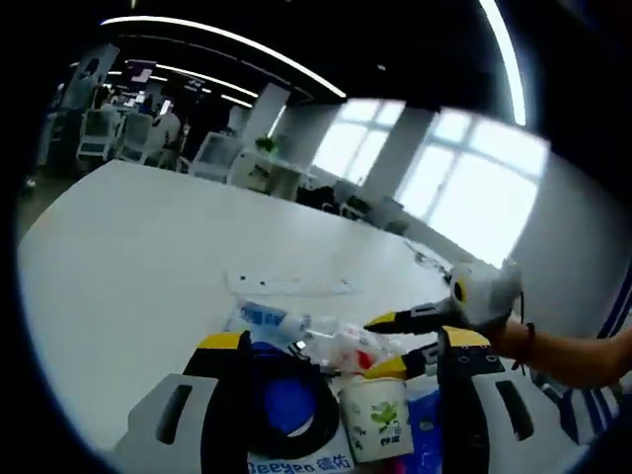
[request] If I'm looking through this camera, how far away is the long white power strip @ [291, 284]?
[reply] 1.2 ft
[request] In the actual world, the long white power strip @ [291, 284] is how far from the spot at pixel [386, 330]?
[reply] 0.6 ft
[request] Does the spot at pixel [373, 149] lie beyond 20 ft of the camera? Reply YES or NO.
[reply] NO
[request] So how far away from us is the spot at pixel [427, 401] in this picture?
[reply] 0.6 ft
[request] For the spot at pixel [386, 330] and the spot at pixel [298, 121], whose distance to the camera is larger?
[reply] the spot at pixel [298, 121]
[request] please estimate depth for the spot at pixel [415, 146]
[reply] 8.8 ft
